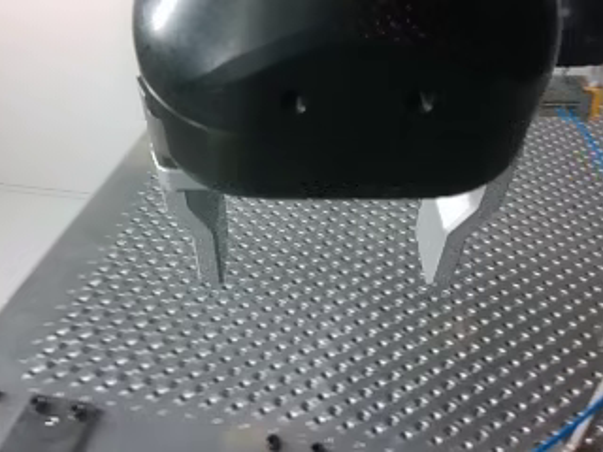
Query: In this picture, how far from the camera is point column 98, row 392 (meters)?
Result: 0.417
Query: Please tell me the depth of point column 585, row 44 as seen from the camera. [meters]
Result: 0.435
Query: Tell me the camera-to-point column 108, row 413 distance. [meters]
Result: 0.402
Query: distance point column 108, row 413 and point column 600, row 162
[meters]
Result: 0.603
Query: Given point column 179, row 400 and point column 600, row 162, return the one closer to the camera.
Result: point column 179, row 400
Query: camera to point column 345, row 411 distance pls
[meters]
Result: 0.408
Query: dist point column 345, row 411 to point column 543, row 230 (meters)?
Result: 0.302
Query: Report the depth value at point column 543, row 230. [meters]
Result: 0.583
